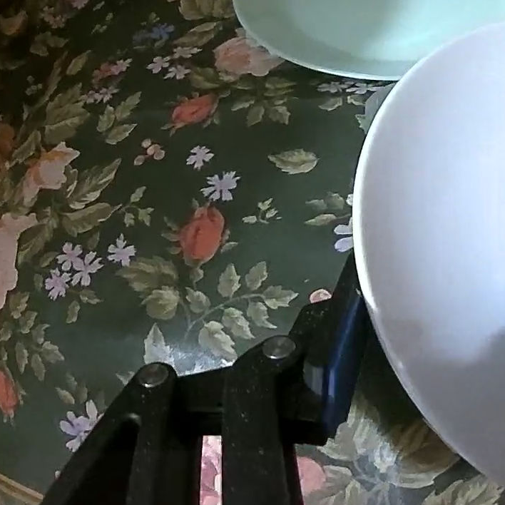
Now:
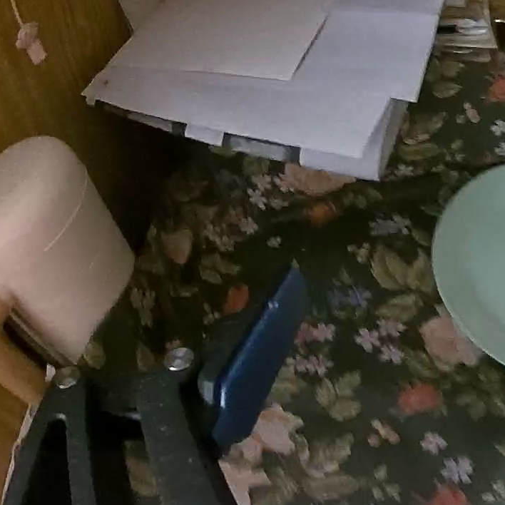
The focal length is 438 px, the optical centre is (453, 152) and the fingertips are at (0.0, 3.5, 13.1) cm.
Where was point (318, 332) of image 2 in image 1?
[116, 67]
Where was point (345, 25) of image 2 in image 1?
out of view
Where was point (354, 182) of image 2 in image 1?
out of view
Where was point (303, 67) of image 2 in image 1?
out of view
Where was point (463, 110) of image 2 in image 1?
out of view
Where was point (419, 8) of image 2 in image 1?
out of view
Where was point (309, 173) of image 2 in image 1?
out of view
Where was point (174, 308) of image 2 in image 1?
out of view
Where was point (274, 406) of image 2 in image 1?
[60, 144]
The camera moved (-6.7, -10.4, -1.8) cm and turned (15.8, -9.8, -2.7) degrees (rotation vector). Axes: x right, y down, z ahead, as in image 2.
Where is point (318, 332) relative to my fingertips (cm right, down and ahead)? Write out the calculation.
In image 1: (116, 67)
Lens distortion: too large to triangulate
Depth ≈ 23.2 cm
Right of the camera ≈ -7.9 cm
Down from the camera ≈ 10.5 cm
From the fingertips = (right, down, depth) − fingertips = (-7.9, 10.5, 23.2) − (0.0, 3.5, 13.1) = (-7.9, 7.0, 10.1) cm
If I closed now, would that point be between the fingertips? no
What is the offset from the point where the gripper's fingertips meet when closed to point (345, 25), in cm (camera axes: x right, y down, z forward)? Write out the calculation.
In image 1: out of view, so can't triangulate
Depth ≈ 23.7 cm
Right of the camera ≈ -6.1 cm
Down from the camera ≈ -7.3 cm
From the fingertips = (right, down, depth) − fingertips = (-6.1, -7.3, 23.7) − (0.0, 3.5, 13.1) = (-6.1, -10.8, 10.6) cm
If I closed now, would that point be between the fingertips? no
